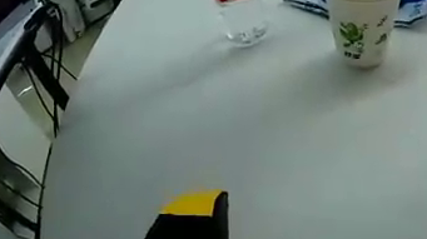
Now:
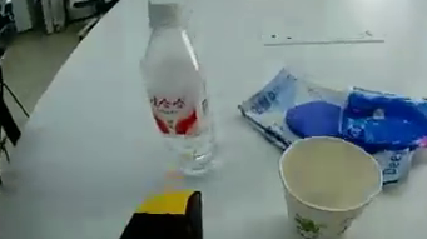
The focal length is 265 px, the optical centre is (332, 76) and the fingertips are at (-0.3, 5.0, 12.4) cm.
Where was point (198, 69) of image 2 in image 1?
out of view
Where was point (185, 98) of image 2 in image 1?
out of view
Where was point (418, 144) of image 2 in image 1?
out of view
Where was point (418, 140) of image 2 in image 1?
out of view
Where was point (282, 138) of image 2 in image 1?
[319, 6]
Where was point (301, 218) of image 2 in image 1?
[345, 26]
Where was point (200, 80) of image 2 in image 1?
out of view
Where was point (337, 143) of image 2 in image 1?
out of view
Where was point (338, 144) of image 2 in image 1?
out of view
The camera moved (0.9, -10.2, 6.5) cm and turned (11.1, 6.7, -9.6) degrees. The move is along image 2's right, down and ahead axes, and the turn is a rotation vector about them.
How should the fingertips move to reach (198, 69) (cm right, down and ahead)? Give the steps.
Same point in image 1: out of view, so can't triangulate
Depth by eye ≈ 19.2 cm
Right of the camera ≈ -10.7 cm
Down from the camera ≈ -0.5 cm
From the fingertips = (right, down, depth) - fingertips = (-10.7, -0.5, 19.2) - (-0.3, 5.0, 12.4) = (-10.4, -5.5, 6.8) cm
Between the fingers? no
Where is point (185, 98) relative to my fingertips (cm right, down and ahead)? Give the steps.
Same point in image 1: out of view, so can't triangulate
Depth by eye ≈ 18.5 cm
Right of the camera ≈ -11.5 cm
Down from the camera ≈ 1.7 cm
From the fingertips = (right, down, depth) - fingertips = (-11.5, 1.7, 18.5) - (-0.3, 5.0, 12.4) = (-11.2, -3.3, 6.1) cm
Between the fingers? no
